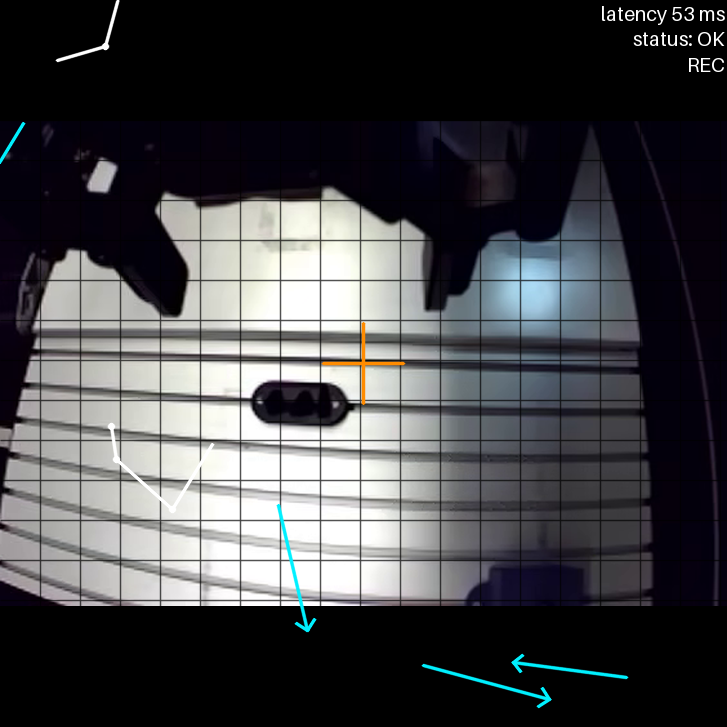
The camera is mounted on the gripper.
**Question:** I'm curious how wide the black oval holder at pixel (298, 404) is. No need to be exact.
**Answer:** 5 cm

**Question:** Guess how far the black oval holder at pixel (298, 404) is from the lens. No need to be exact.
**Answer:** 50 cm

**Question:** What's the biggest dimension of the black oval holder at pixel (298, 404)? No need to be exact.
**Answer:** 11 cm

